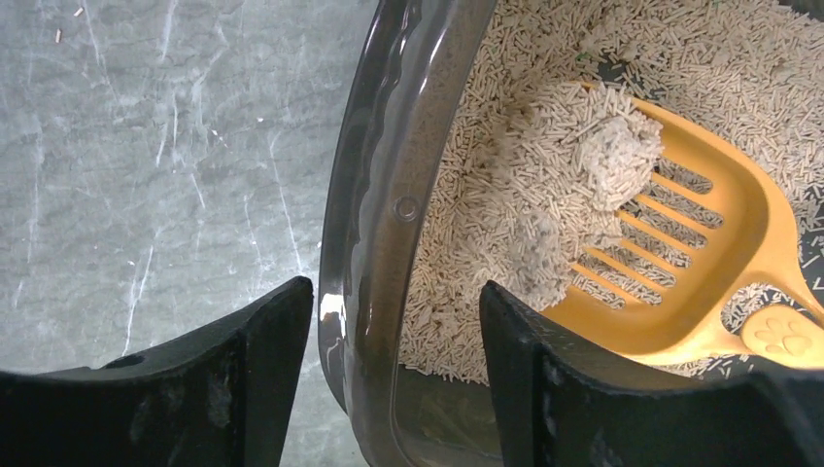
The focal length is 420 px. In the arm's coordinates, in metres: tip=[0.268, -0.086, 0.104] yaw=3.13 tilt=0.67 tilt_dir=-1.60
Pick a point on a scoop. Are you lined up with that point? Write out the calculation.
Scoop: pixel (720, 224)
Spot straight below the gripper: (393, 285)
Error right in the image ≈ 0.135 m
Error up in the image ≈ 0.019 m
Image right, in the arm's axes = (cos(yaw), sin(yaw)) = (cos(3.13), sin(3.13)) = (-1.000, 0.012)
Image up, in the arm's axes = (-sin(yaw), cos(yaw)) = (-0.012, -1.000)
Move = error right · image right + error up · image up = 0.135 · (-1.000, 0.012) + 0.019 · (-0.012, -1.000) = (-0.135, -0.017) m
Target = tip + move = (0.268, -0.086) + (-0.135, -0.017) = (0.133, -0.103) m
Distance to move = √((-0.135)² + (-0.017)²) = 0.136 m
Lined up (within 0.02 m)? 0.136 ≥ 0.02, so no
